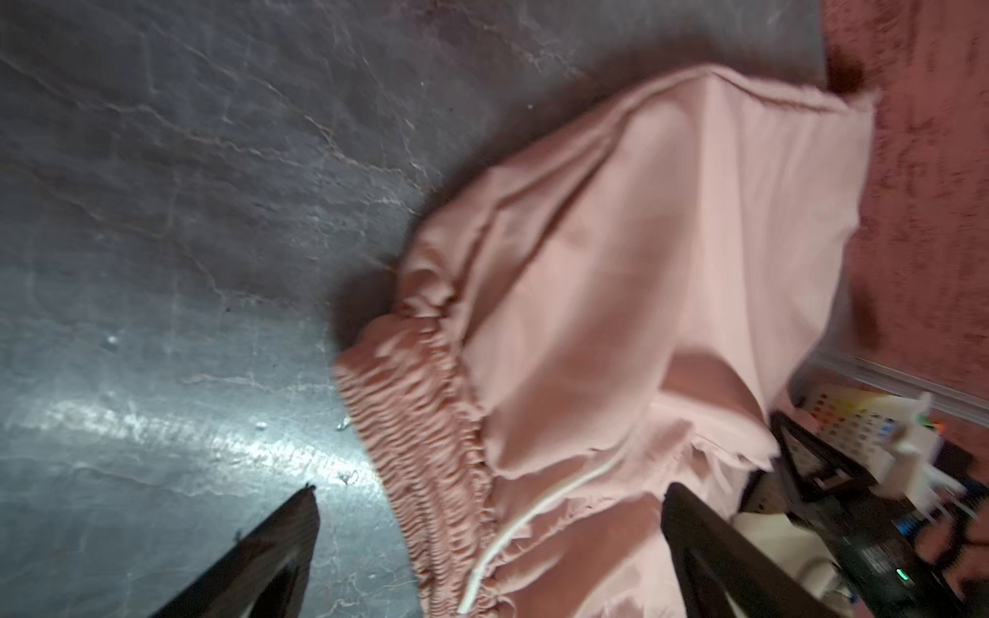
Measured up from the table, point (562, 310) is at 0.02 metres.
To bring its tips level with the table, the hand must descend 0.08 metres.
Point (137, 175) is 0.00 metres above the table.
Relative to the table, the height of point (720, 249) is 0.02 metres.
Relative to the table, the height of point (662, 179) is 0.02 metres.
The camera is 0.14 metres above the table.
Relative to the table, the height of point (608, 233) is 0.02 metres.
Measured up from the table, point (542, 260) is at 0.02 metres.
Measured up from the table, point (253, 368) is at 0.00 metres.
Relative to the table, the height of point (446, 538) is 0.02 metres.
